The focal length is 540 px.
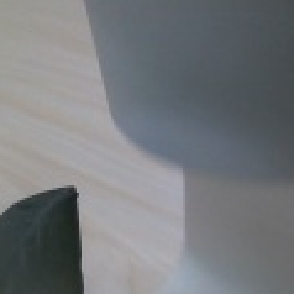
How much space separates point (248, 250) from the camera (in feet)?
0.616

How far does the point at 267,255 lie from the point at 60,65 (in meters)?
0.258

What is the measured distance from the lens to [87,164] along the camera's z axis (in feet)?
0.973

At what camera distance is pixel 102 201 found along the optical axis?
0.269 metres

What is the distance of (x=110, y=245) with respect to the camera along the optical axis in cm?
24.2

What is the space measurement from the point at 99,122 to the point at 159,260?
4.84 inches

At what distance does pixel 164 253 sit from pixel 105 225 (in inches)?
1.34

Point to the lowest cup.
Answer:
[253, 50]

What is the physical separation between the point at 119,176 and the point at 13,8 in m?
0.274

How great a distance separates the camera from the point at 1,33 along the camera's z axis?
0.456 metres

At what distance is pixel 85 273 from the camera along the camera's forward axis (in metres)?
0.230

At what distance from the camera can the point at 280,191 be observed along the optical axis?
0.171 meters

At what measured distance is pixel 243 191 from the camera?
0.180m

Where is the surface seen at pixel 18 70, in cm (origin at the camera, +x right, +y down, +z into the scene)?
(-8.8, -5.3, 39.8)

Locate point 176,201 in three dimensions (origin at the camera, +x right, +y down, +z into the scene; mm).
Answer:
(15, 27, 264)
